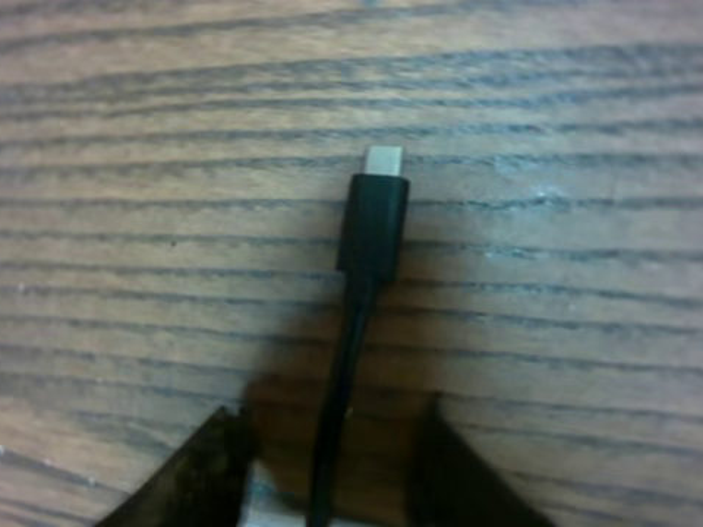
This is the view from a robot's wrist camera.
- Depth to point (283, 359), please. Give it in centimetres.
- About 10.3 centimeters from the camera.
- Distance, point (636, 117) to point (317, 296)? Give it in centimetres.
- Straight line: 7.4 centimeters.
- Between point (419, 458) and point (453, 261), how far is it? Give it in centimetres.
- Roughly 3.9 centimeters.
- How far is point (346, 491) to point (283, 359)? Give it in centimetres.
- Around 3.1 centimeters.
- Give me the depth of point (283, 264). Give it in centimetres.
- Approximately 10.3 centimeters.
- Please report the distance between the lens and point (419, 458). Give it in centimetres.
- 9.0 centimeters, roughly.
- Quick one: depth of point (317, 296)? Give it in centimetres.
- It's roughly 10.2 centimeters from the lens.
